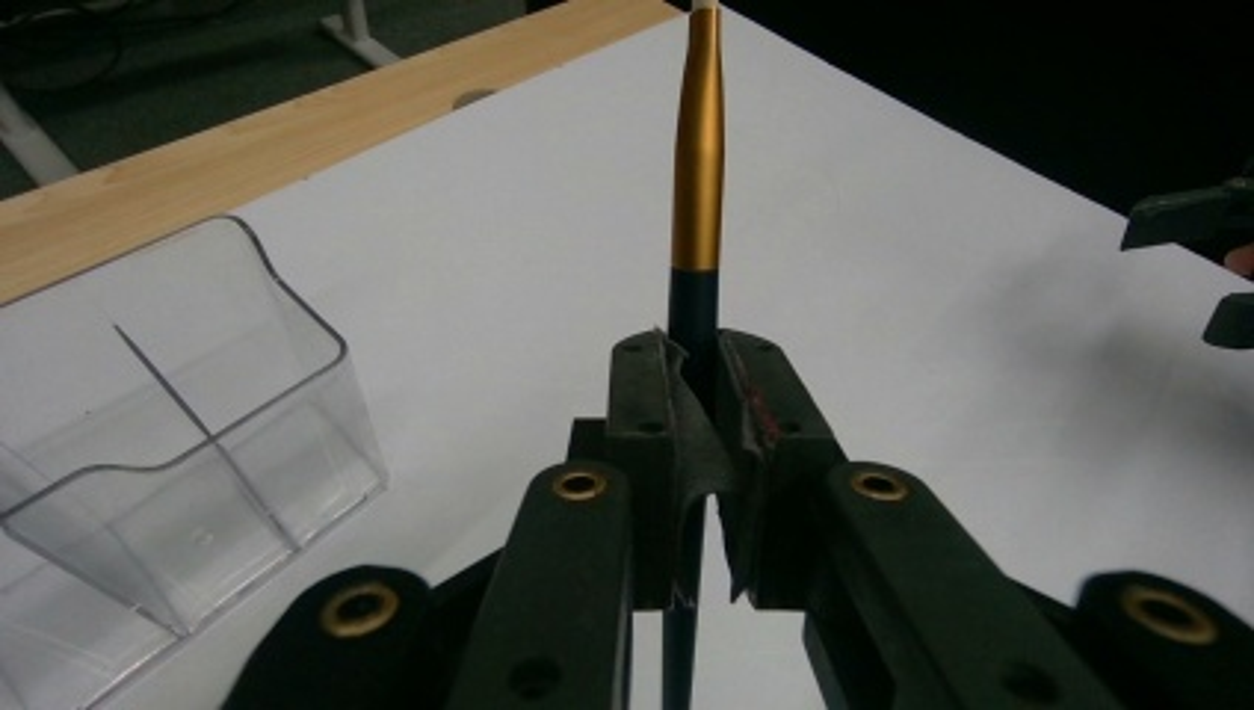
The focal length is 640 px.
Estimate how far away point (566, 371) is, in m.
0.304
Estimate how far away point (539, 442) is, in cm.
28.0
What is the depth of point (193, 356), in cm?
21.3
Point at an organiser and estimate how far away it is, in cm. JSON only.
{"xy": [205, 474], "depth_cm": 17.3}
